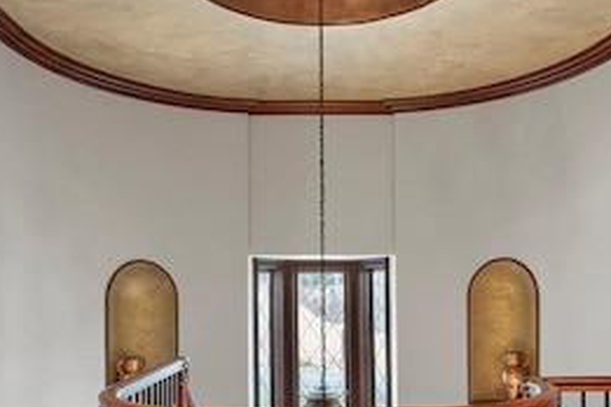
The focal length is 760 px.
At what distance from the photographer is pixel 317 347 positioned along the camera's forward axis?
7582 mm

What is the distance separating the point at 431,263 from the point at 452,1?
9.33ft

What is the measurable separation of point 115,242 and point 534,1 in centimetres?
365

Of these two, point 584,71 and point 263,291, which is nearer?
point 584,71

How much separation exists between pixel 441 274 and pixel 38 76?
3735mm

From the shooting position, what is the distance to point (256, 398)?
23.8 ft

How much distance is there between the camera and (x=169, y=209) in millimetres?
6601

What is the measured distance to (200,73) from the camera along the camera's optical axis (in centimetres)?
611

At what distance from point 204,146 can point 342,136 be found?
4.25 ft

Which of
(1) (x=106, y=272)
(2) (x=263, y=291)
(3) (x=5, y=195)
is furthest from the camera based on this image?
(2) (x=263, y=291)

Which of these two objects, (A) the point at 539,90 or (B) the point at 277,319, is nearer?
(A) the point at 539,90

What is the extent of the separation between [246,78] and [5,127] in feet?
6.50

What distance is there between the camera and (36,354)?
17.4 feet

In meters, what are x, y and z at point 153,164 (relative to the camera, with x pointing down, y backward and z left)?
(-0.31, -6.54, 1.29)

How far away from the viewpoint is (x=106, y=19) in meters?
4.96

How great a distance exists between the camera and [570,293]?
5.79 meters

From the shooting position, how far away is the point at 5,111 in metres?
5.07

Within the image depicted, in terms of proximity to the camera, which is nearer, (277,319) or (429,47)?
(429,47)

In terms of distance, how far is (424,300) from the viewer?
691 centimetres

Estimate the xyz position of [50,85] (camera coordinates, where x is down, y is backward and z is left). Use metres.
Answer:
(-0.84, -5.70, 1.86)

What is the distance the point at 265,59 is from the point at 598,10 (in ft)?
7.67

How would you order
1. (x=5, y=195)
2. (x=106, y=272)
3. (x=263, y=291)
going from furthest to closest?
(x=263, y=291), (x=106, y=272), (x=5, y=195)

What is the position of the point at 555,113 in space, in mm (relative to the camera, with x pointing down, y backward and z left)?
(-691, -6013, -1974)
